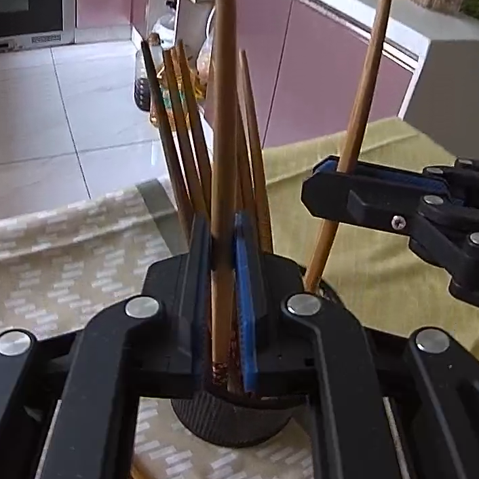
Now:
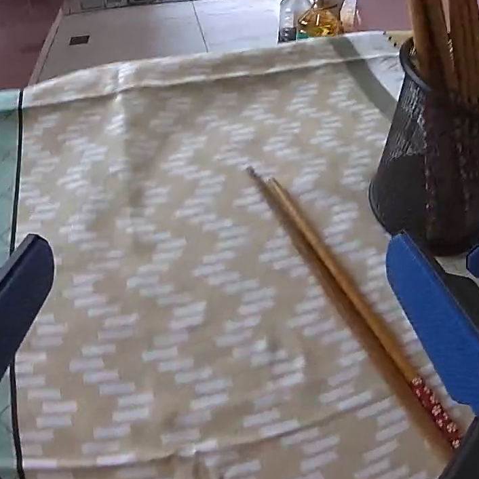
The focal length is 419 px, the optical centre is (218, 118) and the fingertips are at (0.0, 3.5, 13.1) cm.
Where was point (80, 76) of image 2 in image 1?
out of view
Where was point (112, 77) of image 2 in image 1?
out of view
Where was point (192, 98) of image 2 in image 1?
out of view
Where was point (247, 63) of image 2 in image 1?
[51, 232]
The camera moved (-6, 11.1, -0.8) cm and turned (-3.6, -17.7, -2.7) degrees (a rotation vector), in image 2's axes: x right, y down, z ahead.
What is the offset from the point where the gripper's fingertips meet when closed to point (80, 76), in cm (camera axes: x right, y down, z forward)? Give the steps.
Same point in image 1: out of view, so can't triangulate
Depth by eye: about 32.5 cm
Right of the camera: about -11.2 cm
Down from the camera: about -3.4 cm
Offset = (right, down, depth) - fingertips = (-11.2, -3.4, 32.5) - (0.0, 3.5, 13.1) = (-11.2, -6.9, 19.4) cm
Is that point where the fingertips would close? no
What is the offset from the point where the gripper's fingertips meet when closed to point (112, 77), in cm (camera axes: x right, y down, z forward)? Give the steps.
Same point in image 1: out of view, so can't triangulate
Depth by eye: about 32.5 cm
Right of the camera: about -8.5 cm
Down from the camera: about -3.2 cm
Offset = (right, down, depth) - fingertips = (-8.5, -3.2, 32.5) - (0.0, 3.5, 13.1) = (-8.5, -6.7, 19.4) cm
Is that point where the fingertips would close? no
